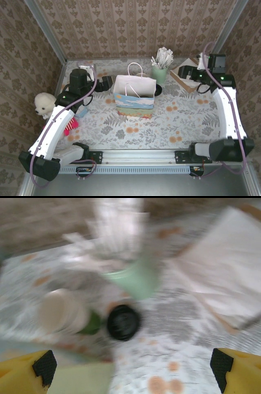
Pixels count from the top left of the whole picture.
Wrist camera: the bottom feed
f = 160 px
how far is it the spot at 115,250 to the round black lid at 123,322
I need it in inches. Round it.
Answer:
8 inches
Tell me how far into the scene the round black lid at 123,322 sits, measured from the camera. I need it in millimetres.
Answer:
403 millimetres
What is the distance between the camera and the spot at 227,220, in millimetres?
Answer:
358 millimetres
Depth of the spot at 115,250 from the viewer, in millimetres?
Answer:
278 millimetres
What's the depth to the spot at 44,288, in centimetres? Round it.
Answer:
59 centimetres
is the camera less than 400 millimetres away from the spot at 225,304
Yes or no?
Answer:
yes
